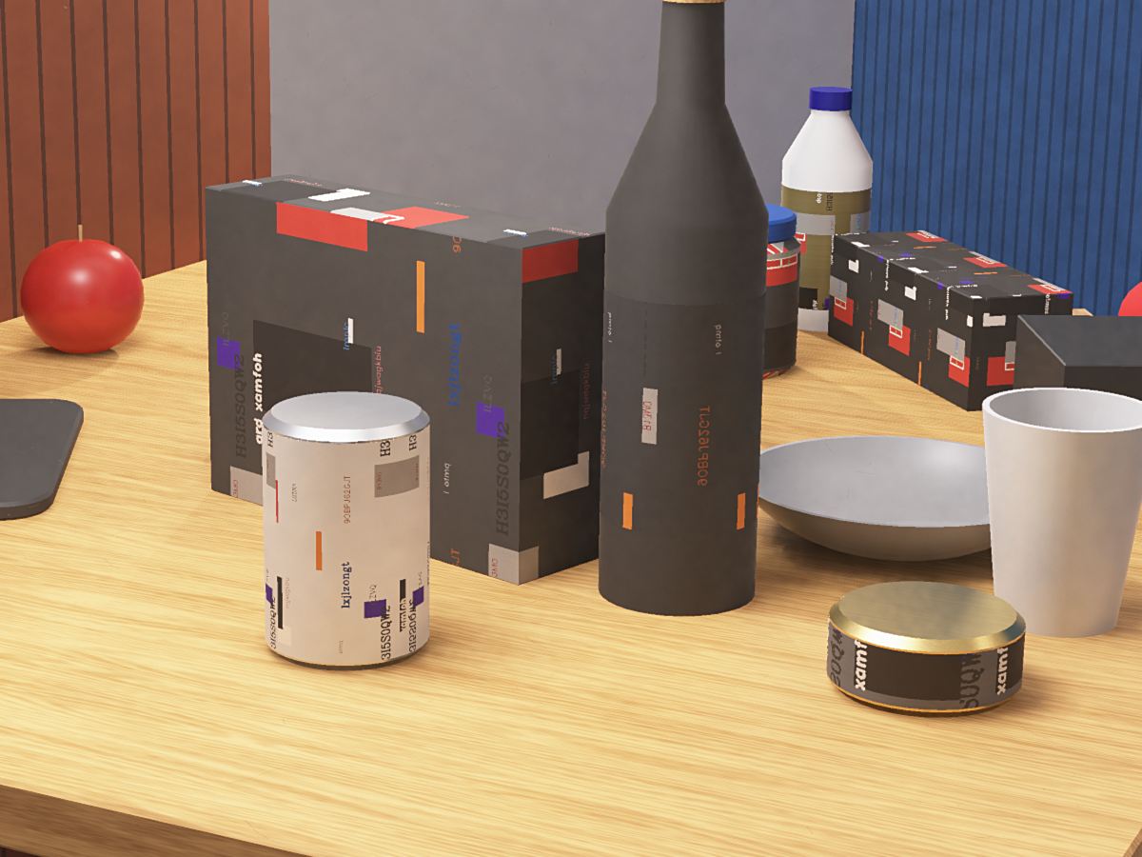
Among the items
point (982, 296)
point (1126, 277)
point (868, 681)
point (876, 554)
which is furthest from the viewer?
point (1126, 277)

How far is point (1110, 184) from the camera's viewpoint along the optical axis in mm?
4661

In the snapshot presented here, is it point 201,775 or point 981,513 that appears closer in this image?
point 201,775

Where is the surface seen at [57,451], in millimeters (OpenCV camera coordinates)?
(-286, 13, 1420)

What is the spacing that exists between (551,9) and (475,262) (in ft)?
12.18

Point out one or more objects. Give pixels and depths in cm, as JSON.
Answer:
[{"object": "box", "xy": [934, 310], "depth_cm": 161.0}, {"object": "cup", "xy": [1063, 504], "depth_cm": 115.7}]

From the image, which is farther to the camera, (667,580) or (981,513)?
(981,513)

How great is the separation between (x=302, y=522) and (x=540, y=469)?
16.6 cm

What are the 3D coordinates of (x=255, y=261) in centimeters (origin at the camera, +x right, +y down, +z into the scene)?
(-16.4, -8.7, 132.7)

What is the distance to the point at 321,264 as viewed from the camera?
1.29 m

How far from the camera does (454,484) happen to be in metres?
1.26

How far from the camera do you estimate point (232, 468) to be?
137.1 centimetres

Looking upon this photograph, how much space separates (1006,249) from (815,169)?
3.25 meters

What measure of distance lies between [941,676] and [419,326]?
331 mm

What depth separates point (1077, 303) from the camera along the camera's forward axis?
4774 mm

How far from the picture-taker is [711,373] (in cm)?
117.2

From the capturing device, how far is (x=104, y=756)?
1027mm

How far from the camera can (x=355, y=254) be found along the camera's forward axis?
127.5 centimetres
